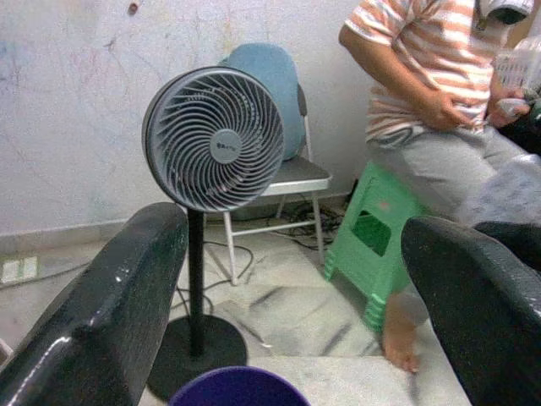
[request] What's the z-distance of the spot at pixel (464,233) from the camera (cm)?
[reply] Roughly 8.1 cm.
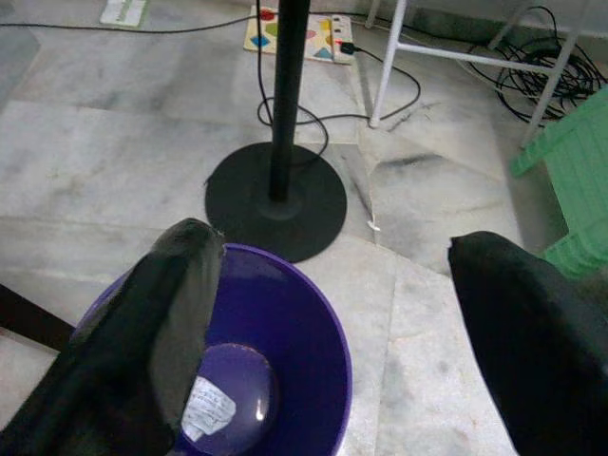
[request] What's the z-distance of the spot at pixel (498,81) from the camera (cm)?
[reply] Roughly 104.8 cm.
